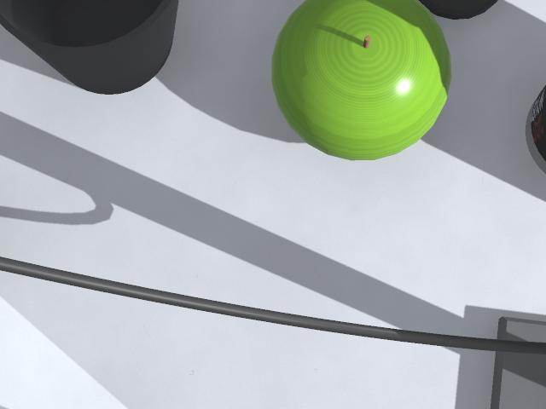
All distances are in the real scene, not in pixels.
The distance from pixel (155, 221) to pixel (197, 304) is 15.9 centimeters.
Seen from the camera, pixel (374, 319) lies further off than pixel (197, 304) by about 14.4 centimeters.
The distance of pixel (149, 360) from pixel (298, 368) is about 7.0 centimeters.
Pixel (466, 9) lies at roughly 65.3 centimeters from the camera.
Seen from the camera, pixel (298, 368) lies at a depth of 63.0 centimeters.
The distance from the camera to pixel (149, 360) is 63.1 centimeters.
